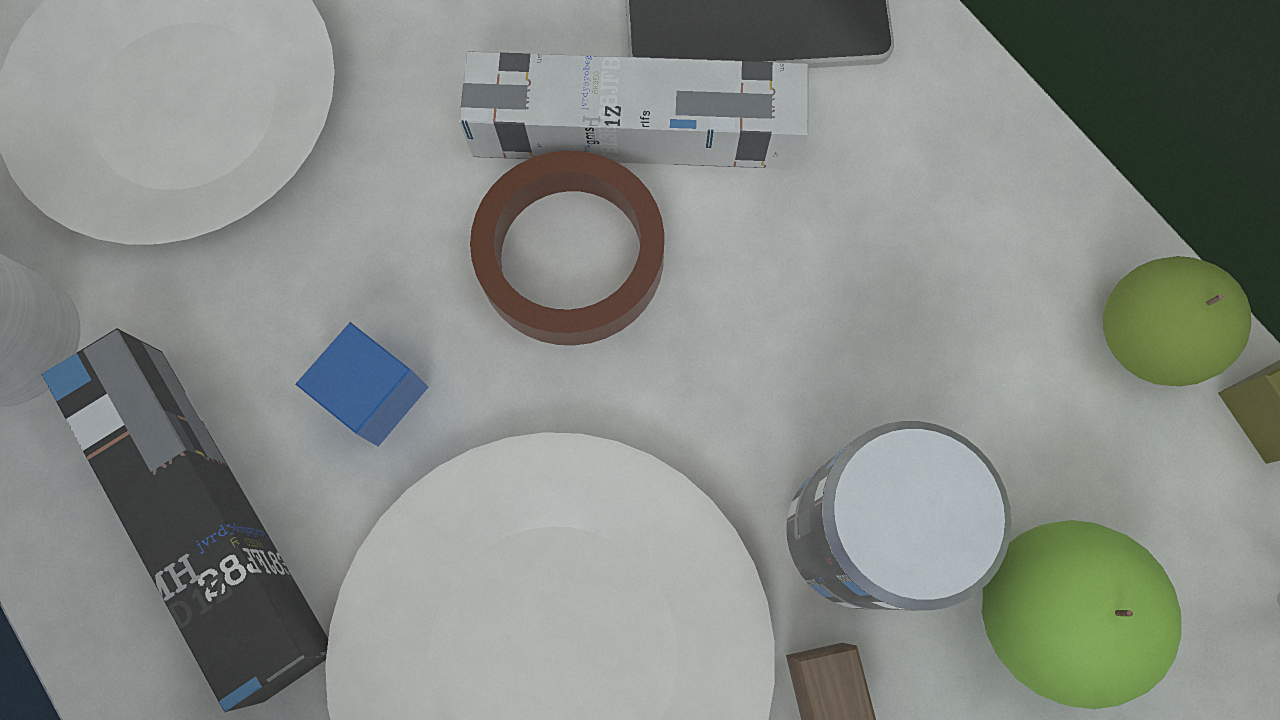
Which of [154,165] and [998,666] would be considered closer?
[998,666]

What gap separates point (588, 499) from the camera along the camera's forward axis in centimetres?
47.0

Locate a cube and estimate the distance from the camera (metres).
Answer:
(362, 385), 0.455 metres

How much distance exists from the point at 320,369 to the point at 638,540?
0.176 meters

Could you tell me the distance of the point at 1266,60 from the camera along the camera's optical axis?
1.985 feet

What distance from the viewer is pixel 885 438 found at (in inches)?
14.76

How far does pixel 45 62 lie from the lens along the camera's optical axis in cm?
52.8

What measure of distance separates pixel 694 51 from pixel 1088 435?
296mm

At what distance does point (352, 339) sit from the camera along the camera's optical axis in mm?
461

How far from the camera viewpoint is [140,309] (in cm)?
50.8

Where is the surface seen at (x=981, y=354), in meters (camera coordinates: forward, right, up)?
(0.496, 0.179, 0.003)

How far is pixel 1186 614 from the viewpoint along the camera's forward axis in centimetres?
46.2

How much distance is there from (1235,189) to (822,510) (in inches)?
20.28

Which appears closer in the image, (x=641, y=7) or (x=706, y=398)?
(x=706, y=398)

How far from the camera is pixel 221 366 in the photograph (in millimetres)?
500

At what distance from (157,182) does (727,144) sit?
31.4 centimetres

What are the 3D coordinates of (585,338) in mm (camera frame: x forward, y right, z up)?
(490, -28, 11)
